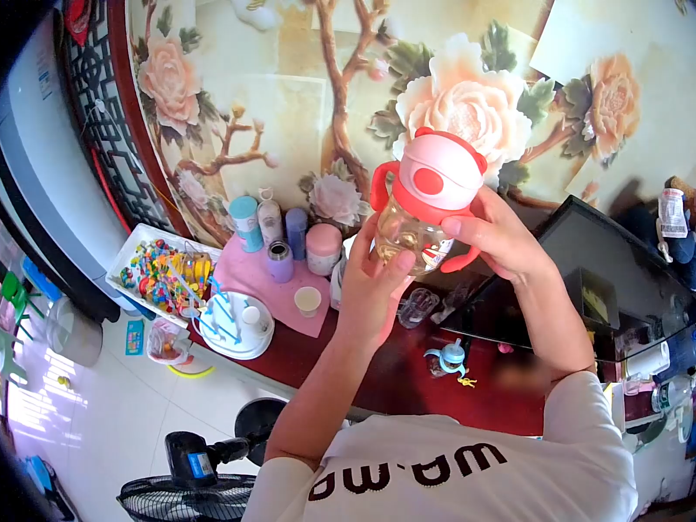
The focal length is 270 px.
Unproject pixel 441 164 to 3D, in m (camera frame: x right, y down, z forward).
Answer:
(0.063, -0.066, 0.166)

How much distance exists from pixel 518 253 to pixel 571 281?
0.981 metres

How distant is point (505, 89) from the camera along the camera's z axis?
0.340 m

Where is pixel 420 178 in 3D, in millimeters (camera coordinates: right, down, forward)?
(51, -59, 179)

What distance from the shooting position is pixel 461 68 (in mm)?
341

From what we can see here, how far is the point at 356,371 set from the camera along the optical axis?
0.895ft

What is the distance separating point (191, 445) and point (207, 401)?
0.833 m

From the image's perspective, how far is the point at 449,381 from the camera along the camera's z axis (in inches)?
27.36

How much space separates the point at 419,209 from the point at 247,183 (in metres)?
0.681

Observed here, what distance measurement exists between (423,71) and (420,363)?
2.421 ft

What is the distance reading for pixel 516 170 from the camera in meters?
0.466

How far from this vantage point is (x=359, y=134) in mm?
523

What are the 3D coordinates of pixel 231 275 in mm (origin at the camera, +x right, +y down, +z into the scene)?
(-378, 45, 803)

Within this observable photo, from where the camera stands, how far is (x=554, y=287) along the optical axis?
0.682 feet

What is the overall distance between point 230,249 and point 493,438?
2.834 feet

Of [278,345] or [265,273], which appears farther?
[265,273]

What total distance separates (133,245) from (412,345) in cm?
143.3

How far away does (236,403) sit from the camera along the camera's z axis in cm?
108.7

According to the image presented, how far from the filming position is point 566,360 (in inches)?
8.60
